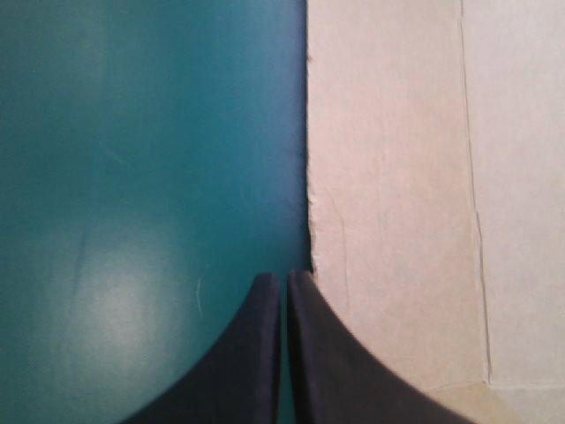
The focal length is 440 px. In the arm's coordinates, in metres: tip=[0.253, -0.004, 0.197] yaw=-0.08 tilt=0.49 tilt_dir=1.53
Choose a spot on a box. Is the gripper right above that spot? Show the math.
Box: at (397, 195)
Spot straight below the gripper: (287, 274)
Error right in the image: about 0.063 m
Error up in the image: about 0.043 m
Image right, in the arm's axes = (cos(yaw), sin(yaw)) = (cos(-0.08), sin(-0.08)) = (0.997, -0.080)
Image up, in the arm's axes = (-sin(yaw), cos(yaw)) = (0.080, 0.997)
Move = error right * image right + error up * image up = 0.063 * (0.997, -0.080) + 0.043 * (0.080, 0.997) = (0.066, 0.038) m
New position = tip + move = (0.253, -0.004) + (0.066, 0.038) = (0.319, 0.034) m
Length of the move = sqrt(0.066^2 + 0.038^2) = 0.076 m
Lined up (within 0.02 m)? 0.076 >= 0.02, so no
